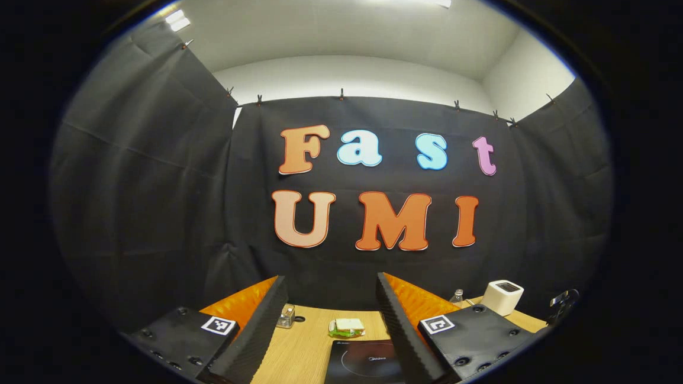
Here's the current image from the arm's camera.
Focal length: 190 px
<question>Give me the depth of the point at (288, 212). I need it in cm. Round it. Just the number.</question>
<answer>87</answer>
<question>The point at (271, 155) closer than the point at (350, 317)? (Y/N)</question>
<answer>N.</answer>
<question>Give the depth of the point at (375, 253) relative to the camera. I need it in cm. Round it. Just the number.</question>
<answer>81</answer>
